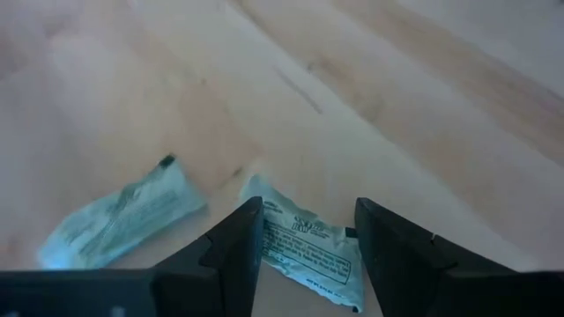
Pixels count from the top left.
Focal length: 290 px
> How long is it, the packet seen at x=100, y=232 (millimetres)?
It's 57 millimetres long.
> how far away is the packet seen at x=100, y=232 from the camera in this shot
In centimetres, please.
Estimated at 10.0 centimetres.
